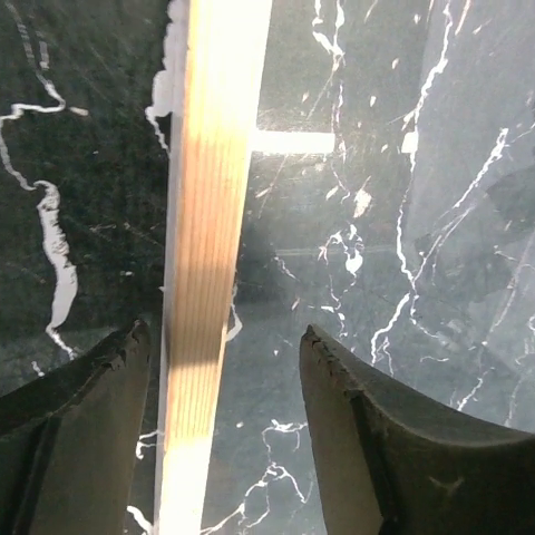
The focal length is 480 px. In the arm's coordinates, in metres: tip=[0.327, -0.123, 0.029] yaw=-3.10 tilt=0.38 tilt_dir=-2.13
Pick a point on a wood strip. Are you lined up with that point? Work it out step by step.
Wood strip: pixel (227, 25)
Going straight down, the gripper lands at: (223, 329)
Offset right in the picture ≈ 0.001 m
Offset up in the picture ≈ 0.084 m
Picture right, in the arm's axes = (cos(yaw), sin(yaw)) = (cos(-3.10), sin(-3.10)) = (-0.999, -0.042)
Picture up, in the arm's axes = (-sin(yaw), cos(yaw)) = (0.042, -0.999)
Move = offset right × picture right + offset up × picture up = 0.001 × (-0.999, -0.042) + 0.084 × (0.042, -0.999) = (0.003, -0.084) m
Goal = tip + move = (0.327, -0.123) + (0.003, -0.084) = (0.330, -0.207) m
Distance to move = √(0.003² + (-0.084)²) = 0.084 m
Lined up (within 0.02 m)? 0.084 ≥ 0.02, so no
